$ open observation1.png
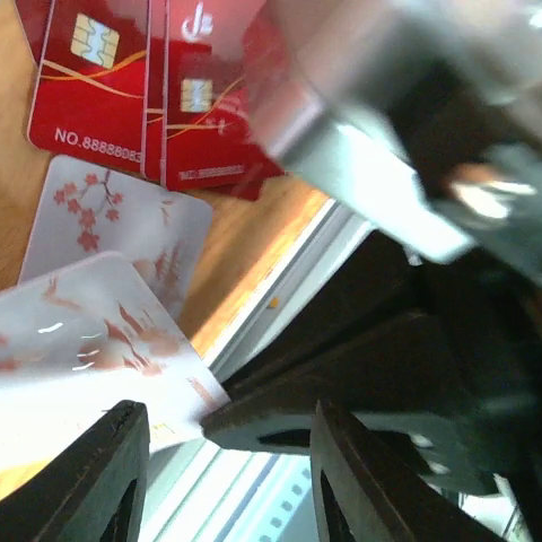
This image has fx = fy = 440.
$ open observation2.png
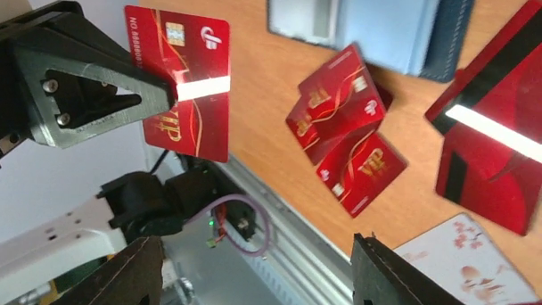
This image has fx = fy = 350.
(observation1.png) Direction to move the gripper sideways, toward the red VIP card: left.
